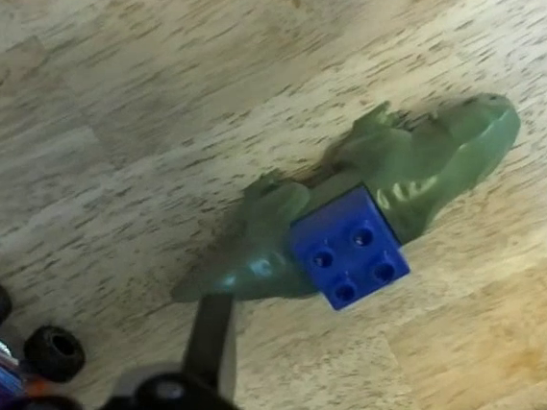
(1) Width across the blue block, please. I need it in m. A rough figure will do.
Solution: 0.03m
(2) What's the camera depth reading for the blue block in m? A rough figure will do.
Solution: 0.25m
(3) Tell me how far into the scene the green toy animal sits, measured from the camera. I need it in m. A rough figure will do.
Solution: 0.26m
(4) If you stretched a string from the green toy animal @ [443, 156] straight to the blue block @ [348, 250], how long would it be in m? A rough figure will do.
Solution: 0.05m
